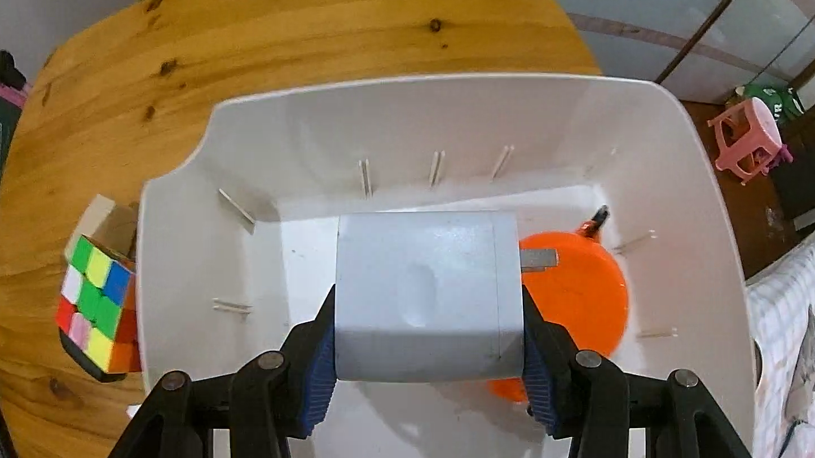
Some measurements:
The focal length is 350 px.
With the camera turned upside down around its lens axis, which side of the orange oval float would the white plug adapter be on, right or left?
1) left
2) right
2
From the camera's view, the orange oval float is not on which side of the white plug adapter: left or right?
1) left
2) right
1
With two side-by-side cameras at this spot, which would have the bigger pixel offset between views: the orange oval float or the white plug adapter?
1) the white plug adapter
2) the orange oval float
1
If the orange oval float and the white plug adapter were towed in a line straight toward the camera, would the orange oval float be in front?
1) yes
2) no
2
